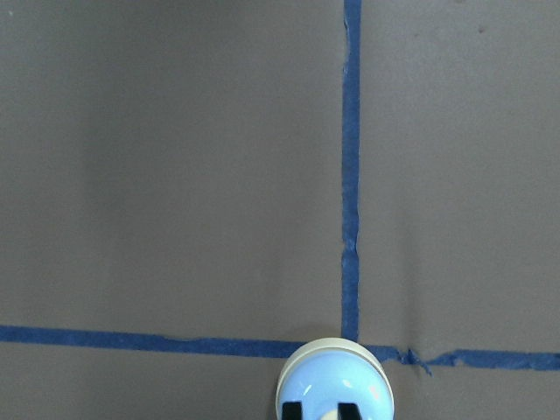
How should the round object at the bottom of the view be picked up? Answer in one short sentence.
Grip it gently by opposite sides of its outer edge and lift it straight up.
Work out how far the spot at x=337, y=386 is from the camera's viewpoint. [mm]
198 mm
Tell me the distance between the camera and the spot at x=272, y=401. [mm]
234 mm
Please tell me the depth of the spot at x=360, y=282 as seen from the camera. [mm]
234 mm
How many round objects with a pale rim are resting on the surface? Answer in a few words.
Just one
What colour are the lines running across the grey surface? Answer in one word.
Blue
